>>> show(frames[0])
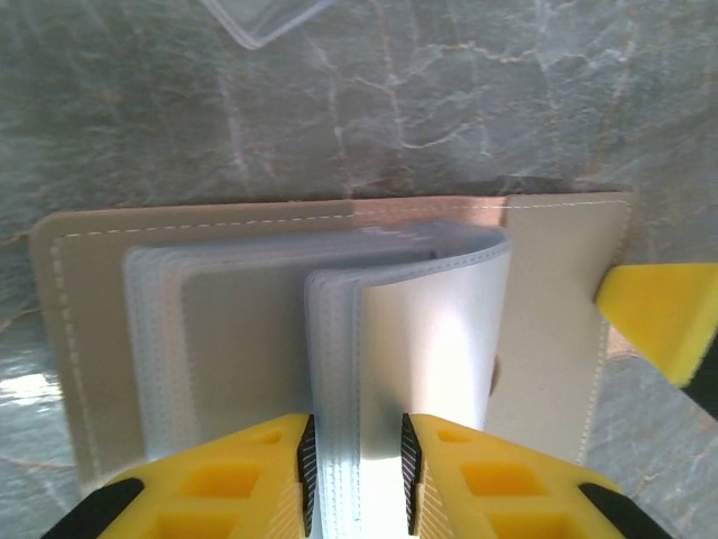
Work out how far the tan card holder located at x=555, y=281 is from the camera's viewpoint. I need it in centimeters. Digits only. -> 13.7
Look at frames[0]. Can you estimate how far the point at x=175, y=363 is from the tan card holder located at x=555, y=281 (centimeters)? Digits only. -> 11.2
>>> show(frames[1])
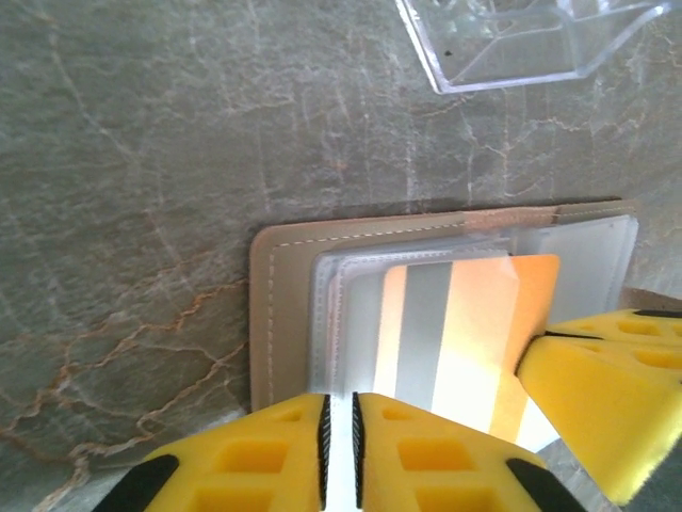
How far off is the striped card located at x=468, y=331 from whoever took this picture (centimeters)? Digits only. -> 11.2
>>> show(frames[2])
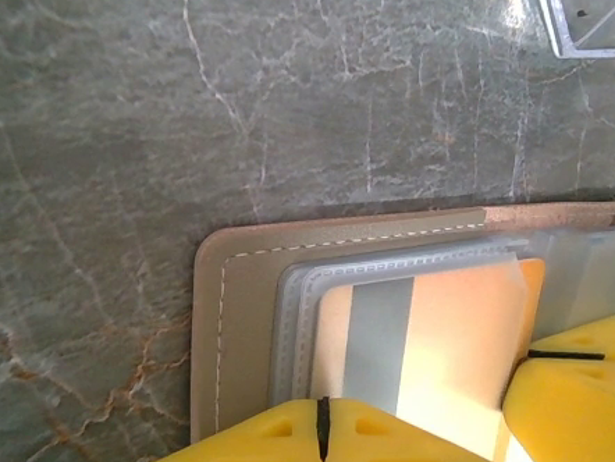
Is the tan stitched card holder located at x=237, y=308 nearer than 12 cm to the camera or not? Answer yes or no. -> yes
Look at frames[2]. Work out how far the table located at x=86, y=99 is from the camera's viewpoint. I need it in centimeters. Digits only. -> 6.6
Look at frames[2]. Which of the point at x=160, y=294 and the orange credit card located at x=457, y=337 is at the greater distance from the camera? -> orange credit card located at x=457, y=337
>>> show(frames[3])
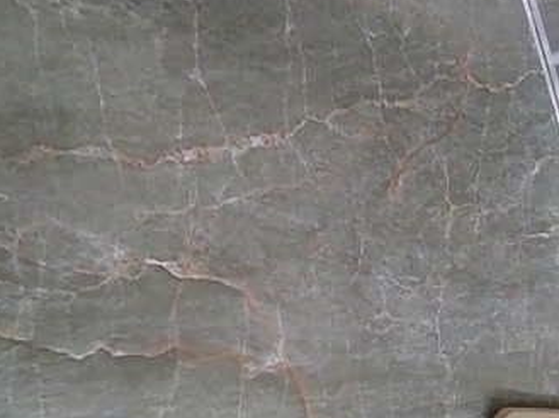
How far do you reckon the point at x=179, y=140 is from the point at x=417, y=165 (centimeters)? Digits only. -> 6.2
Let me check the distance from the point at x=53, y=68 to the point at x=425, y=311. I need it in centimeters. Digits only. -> 10.9
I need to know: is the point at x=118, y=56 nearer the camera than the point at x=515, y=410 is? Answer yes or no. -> yes
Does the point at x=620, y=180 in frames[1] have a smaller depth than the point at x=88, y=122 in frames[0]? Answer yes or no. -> no
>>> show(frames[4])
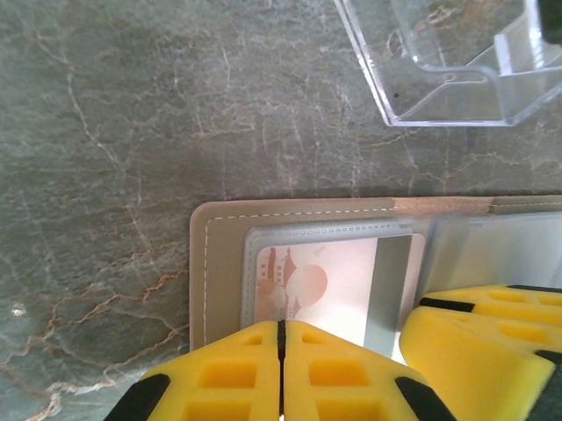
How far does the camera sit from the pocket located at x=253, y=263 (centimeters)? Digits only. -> 8.8
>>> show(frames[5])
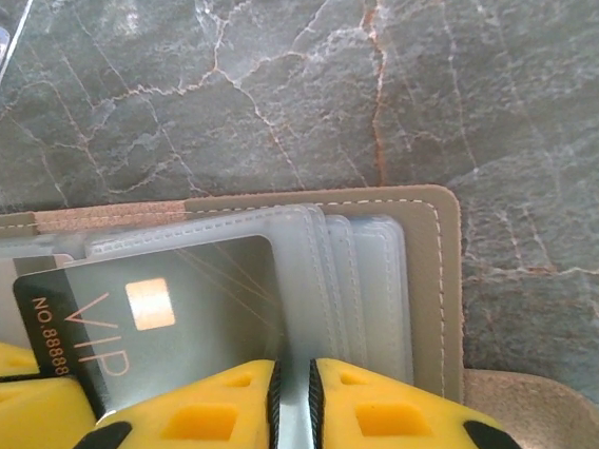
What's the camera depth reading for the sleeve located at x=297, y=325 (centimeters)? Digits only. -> 8.5
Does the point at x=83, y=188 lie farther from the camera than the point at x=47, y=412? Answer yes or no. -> yes
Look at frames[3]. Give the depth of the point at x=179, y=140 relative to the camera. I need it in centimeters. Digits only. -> 15.0
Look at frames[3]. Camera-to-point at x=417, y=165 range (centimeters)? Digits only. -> 17.3
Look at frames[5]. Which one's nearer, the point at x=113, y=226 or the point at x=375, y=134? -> point at x=375, y=134
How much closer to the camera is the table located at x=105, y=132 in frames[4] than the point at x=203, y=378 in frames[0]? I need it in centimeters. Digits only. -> 2.1
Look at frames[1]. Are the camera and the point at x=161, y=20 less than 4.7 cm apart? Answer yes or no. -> no
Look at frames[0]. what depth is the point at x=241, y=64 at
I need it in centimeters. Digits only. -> 8.1
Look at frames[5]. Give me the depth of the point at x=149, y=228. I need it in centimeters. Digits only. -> 9.0
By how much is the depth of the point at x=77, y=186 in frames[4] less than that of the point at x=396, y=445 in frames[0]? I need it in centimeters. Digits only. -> 3.2
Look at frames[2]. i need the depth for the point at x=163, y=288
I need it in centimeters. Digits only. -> 8.0
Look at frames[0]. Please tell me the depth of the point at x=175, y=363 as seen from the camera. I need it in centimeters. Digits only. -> 8.8
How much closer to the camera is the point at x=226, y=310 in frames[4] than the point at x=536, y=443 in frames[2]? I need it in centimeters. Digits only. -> 2.0
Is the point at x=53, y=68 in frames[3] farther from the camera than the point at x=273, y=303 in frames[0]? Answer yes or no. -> yes
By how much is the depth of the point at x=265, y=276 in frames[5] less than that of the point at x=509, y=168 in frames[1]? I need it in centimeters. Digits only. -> 3.6
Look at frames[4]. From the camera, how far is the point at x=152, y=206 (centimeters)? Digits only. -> 7.8
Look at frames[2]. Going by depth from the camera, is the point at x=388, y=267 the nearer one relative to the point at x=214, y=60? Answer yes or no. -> no
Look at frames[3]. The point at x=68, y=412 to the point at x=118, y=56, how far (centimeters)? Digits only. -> 7.7
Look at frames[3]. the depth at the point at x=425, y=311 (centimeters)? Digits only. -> 17.8
